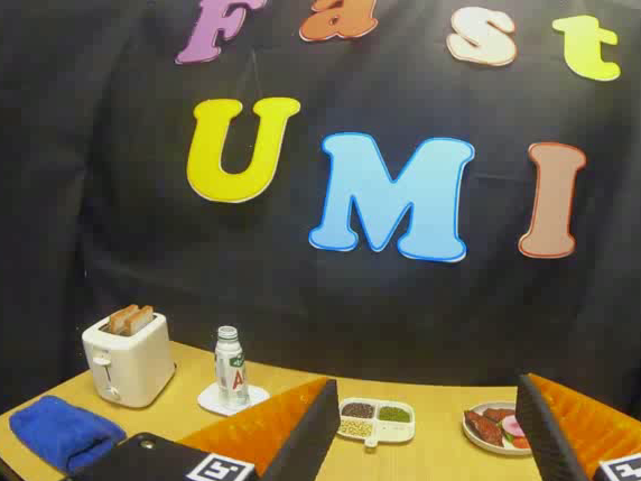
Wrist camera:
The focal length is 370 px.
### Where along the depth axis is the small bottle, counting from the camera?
63.2 cm

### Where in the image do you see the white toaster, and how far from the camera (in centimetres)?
[128, 361], 57.4 cm

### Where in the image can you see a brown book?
This image doesn't seem to have a brown book in it.

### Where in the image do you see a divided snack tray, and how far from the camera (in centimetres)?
[374, 421], 61.7 cm

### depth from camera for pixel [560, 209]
68.9 cm

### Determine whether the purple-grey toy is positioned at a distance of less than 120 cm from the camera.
I don't see a purple-grey toy.

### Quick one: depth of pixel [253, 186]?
89.5 cm

